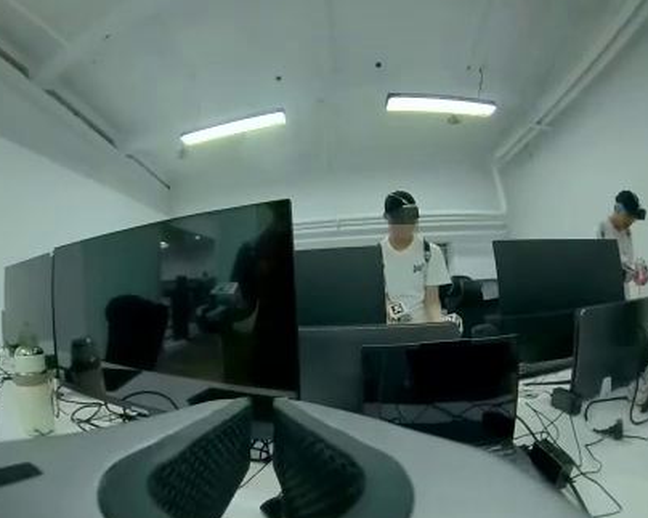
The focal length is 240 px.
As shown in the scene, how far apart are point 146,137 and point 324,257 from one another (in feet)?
11.17

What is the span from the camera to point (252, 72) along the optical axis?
223.8cm

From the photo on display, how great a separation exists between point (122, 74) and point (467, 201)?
4695mm

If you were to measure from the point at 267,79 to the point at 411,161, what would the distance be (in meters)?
2.30

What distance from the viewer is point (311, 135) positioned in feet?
10.86

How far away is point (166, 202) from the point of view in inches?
142.19

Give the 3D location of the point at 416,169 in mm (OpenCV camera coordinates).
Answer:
(1389, -1316, 3547)

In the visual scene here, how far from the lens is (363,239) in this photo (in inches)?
139.04

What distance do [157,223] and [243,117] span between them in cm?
236.5

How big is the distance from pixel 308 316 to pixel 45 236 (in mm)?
2676

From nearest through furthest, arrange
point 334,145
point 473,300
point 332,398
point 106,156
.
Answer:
point 332,398, point 473,300, point 106,156, point 334,145

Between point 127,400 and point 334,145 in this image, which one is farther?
point 334,145

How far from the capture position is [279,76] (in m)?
2.35

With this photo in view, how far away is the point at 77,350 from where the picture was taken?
0.33 m

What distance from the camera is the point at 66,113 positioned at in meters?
1.56

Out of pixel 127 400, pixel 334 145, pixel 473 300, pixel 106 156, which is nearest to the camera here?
pixel 127 400

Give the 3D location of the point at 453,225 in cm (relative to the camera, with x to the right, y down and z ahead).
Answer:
(190.6, -50.2, 352.7)

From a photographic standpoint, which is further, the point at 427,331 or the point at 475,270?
the point at 475,270

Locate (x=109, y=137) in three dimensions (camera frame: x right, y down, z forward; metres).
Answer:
(-2.746, -1.757, 2.273)

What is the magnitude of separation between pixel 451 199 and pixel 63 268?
13.457 ft

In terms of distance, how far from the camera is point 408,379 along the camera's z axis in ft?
1.36

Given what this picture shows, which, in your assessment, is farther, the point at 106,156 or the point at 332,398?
the point at 106,156

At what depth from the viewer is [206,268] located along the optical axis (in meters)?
0.34
